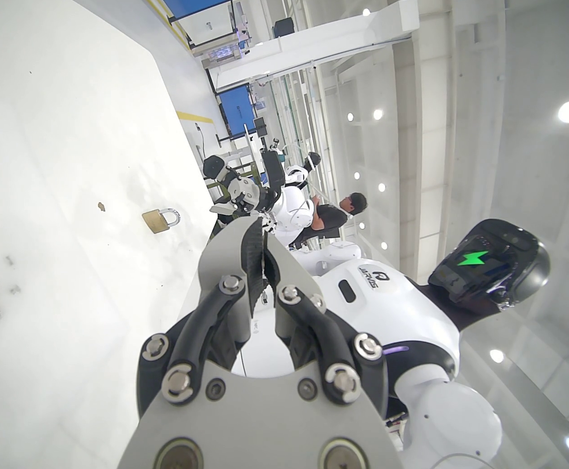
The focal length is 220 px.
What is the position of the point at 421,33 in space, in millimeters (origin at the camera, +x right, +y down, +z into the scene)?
(1870, -2736, 2832)

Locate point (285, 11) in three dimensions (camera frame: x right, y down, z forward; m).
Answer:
(0.044, -4.630, 4.268)

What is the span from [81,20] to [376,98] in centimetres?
506.3

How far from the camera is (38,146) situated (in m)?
0.212

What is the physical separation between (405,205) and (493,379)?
10.604 feet

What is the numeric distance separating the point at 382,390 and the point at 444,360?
0.444 meters

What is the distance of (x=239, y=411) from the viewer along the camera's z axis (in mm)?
53

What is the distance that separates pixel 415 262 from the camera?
14.814 feet

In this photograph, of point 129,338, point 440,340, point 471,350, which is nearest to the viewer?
point 129,338

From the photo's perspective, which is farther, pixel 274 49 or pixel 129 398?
pixel 274 49

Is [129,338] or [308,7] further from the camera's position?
[308,7]

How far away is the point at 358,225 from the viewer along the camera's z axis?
6.174 m

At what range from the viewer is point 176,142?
648mm

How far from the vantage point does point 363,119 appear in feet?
15.934

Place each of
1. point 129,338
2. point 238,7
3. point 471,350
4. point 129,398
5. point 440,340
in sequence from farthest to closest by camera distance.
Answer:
point 238,7
point 471,350
point 440,340
point 129,338
point 129,398

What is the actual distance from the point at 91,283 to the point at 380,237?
597.1 cm

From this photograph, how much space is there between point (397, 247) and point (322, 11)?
5155 mm

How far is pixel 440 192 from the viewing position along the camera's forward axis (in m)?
3.740

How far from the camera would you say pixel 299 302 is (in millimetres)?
87

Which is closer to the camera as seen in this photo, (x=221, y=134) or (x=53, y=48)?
(x=53, y=48)

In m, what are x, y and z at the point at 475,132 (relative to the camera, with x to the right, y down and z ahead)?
(2.652, -1.417, 2.989)

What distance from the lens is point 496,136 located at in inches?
107.78

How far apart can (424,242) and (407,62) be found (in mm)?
3047
